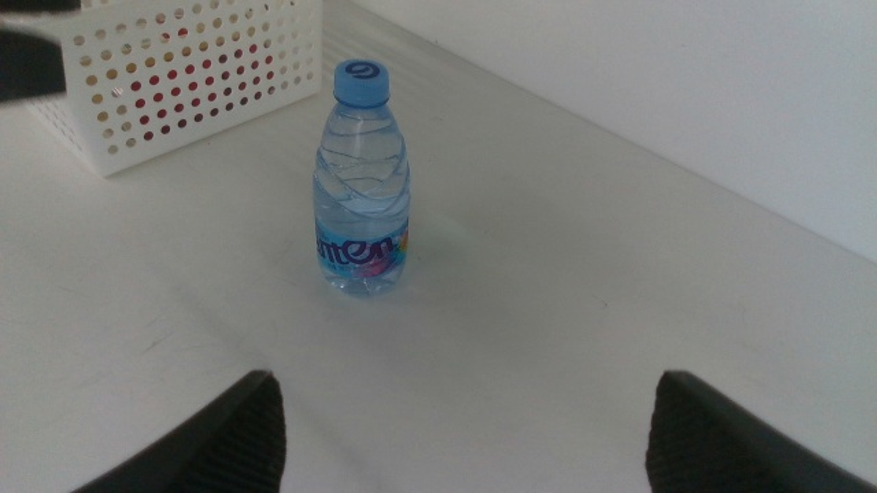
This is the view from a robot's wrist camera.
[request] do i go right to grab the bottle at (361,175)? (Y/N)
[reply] N
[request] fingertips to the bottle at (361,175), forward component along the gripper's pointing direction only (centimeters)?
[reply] 26.6 centimeters in the pointing direction.
